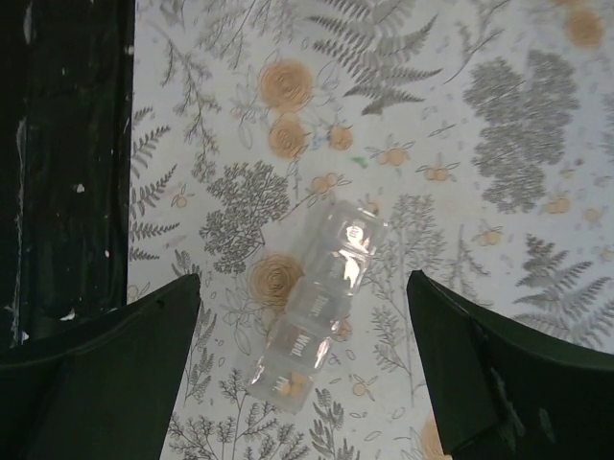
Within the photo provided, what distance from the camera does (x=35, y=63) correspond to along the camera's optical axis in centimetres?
27.7

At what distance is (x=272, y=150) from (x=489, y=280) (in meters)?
0.19

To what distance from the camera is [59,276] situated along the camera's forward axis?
0.887 feet

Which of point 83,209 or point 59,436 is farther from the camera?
point 83,209

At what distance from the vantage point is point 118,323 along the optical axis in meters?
0.09

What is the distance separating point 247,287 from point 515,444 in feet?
0.71

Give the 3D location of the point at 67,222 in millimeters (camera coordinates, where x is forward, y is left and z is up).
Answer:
(273, 175, 8)

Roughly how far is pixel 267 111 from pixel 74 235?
0.17m

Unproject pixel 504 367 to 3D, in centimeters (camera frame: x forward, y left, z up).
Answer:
(7.8, -4.1, -2.8)

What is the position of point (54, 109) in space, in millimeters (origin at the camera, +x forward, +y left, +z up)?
(276, 188, 92)

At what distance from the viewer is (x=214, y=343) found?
0.27m

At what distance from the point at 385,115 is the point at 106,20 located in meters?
0.22

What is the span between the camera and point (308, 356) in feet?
0.89

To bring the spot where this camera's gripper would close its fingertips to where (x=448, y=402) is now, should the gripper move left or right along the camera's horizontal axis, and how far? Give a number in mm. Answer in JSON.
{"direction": "right", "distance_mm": 42}

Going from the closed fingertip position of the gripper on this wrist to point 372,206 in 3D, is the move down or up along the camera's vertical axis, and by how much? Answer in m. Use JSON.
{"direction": "up", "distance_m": 0.040}

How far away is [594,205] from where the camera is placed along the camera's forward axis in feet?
0.93

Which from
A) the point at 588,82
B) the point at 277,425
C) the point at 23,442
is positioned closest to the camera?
the point at 23,442

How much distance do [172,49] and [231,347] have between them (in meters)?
0.23

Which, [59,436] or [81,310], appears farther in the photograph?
[81,310]

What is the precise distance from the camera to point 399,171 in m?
0.28

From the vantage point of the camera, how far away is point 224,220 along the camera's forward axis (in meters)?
0.27

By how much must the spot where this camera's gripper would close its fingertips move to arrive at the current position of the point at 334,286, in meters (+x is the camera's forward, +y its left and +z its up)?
(0.125, -0.021, -0.019)

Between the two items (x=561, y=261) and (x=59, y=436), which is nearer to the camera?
(x=59, y=436)

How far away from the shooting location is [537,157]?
0.935ft

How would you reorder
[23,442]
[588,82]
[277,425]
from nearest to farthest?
[23,442], [277,425], [588,82]

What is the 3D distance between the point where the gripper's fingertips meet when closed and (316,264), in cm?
12.6

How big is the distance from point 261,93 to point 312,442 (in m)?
0.26
